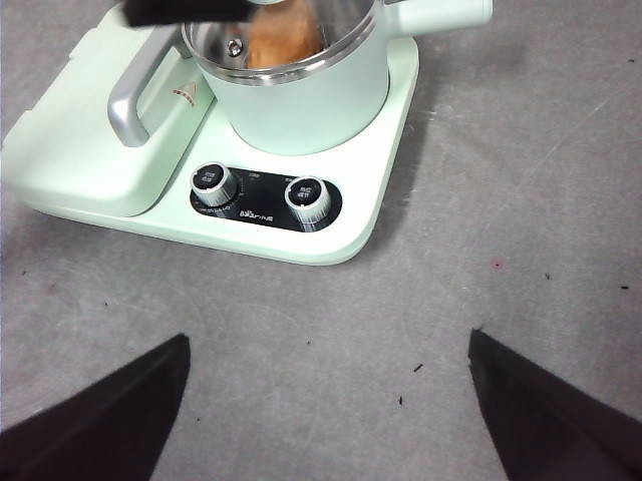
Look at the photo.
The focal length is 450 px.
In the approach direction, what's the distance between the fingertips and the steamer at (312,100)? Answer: approximately 24.9 centimetres
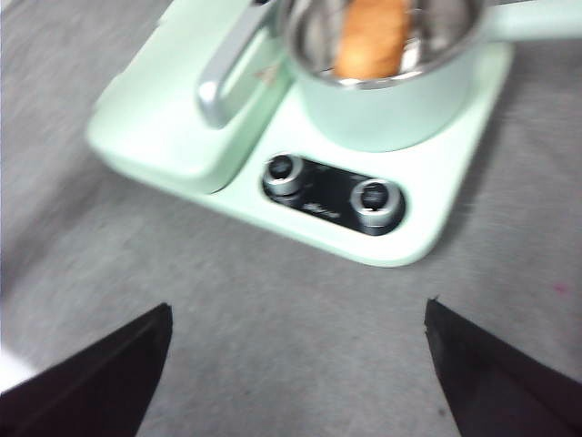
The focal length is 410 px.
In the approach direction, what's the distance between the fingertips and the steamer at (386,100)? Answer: approximately 20.0 centimetres
